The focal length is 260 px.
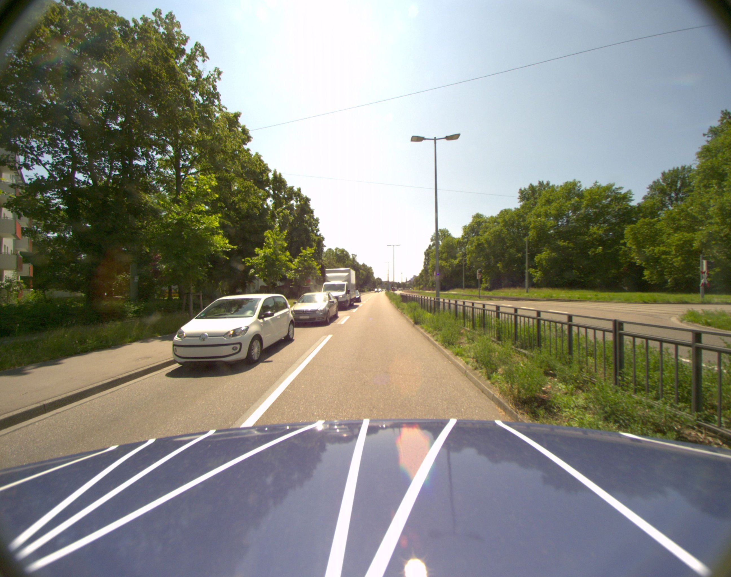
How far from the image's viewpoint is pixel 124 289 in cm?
1504

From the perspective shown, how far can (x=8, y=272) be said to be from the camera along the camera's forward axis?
68.9ft

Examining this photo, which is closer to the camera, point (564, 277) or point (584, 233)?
point (564, 277)

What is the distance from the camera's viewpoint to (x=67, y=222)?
33.7 feet

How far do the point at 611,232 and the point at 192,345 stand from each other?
63.6 meters

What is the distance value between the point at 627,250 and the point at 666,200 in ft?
143

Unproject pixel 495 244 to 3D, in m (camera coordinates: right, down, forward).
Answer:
(31.89, -11.59, 63.95)

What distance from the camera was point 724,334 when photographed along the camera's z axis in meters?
8.30

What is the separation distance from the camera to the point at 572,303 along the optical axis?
70.5ft

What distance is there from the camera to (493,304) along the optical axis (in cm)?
2398

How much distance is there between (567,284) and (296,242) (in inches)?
2072

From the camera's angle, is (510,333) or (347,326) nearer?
(510,333)

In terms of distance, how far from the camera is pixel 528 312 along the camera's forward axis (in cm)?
1657

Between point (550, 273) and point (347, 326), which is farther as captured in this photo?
point (550, 273)

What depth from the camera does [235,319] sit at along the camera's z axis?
22.9 ft

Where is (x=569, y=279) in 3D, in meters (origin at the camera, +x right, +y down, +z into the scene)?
(45.14, -2.60, 57.20)

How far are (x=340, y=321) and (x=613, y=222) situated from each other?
70.9 m

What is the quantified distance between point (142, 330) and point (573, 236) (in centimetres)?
7785

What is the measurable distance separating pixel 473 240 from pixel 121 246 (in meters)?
71.9

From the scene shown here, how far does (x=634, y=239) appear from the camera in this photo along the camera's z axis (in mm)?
38134

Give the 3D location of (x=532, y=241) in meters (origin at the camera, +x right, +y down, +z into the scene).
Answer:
(36.59, -11.12, 56.65)

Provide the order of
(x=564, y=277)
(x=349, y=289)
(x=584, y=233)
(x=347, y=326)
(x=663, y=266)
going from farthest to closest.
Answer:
(x=584, y=233)
(x=564, y=277)
(x=663, y=266)
(x=349, y=289)
(x=347, y=326)

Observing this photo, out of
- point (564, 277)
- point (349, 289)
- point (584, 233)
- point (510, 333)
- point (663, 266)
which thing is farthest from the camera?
point (584, 233)
